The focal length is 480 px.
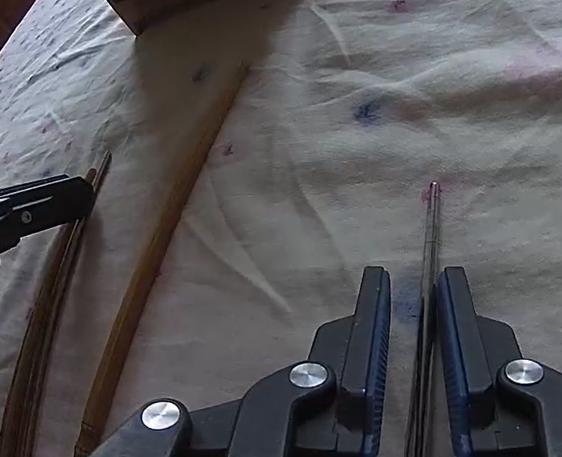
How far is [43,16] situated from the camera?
44.7cm

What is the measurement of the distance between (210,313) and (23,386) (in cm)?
11.0

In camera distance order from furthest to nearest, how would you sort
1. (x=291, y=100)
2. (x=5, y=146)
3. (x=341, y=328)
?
(x=5, y=146), (x=291, y=100), (x=341, y=328)

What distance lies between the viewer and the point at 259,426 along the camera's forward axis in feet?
0.243

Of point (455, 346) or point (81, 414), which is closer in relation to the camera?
point (455, 346)

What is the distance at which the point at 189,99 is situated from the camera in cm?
22.4

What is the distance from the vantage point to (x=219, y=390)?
146mm

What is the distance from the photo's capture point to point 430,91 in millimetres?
159

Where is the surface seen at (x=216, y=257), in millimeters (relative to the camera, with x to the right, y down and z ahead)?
(-23, 10, 169)

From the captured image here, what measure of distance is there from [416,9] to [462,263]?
117 millimetres

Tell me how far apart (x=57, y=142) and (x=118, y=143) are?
0.067 m

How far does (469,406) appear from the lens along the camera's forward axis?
74 millimetres

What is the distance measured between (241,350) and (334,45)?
0.128m

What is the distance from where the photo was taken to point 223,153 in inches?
7.62

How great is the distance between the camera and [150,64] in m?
0.259

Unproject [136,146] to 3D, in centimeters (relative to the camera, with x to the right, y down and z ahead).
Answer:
(-7.1, -3.6, 22.5)

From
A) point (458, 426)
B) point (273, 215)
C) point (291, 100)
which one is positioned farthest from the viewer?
point (291, 100)

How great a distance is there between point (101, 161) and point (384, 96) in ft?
0.486

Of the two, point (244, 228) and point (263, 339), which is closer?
point (263, 339)

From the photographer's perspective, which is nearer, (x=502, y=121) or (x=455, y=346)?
(x=455, y=346)

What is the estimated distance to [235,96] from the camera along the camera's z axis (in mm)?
207

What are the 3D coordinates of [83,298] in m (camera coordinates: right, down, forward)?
(-0.086, 0.031, 0.194)

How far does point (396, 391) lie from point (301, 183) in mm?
78
